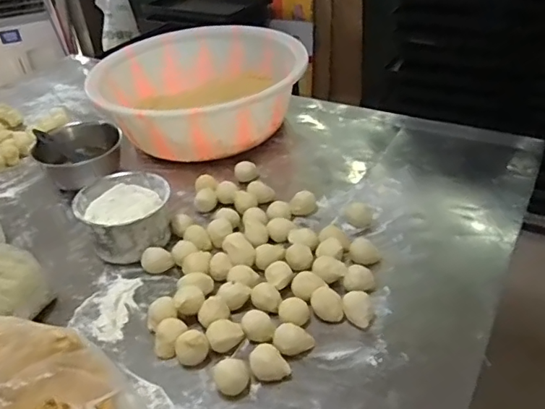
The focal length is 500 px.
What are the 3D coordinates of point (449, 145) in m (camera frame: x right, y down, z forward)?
(0.364, -0.121, 1.027)

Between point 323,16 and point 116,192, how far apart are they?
6.442 feet

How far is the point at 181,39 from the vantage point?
1.288 metres

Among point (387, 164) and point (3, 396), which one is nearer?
point (3, 396)

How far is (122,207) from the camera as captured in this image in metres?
0.878

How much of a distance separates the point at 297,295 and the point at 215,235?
19.3 cm

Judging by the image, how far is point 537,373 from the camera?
5.034 feet

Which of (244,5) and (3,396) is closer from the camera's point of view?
(3,396)

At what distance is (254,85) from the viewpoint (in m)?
1.276

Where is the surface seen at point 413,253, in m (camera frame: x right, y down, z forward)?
(0.221, 0.077, 0.780)

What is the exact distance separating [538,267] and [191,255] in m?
1.327

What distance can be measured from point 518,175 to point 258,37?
0.675m

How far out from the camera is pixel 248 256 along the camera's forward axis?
0.778m

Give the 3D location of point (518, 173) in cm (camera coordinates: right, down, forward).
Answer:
(44.8, -5.6, 90.9)

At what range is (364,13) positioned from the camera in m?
2.401

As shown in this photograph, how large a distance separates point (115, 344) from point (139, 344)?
3.4cm

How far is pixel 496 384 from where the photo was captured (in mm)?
1570

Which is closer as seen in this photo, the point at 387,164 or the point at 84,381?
the point at 84,381

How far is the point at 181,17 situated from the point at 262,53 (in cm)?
110.2

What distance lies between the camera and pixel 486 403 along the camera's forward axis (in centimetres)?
156.6

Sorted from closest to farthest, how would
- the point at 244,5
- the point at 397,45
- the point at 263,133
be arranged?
the point at 263,133 → the point at 397,45 → the point at 244,5

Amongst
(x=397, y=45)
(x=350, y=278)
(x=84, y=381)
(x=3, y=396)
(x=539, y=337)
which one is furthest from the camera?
(x=397, y=45)

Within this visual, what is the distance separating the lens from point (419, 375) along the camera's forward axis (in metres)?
0.615
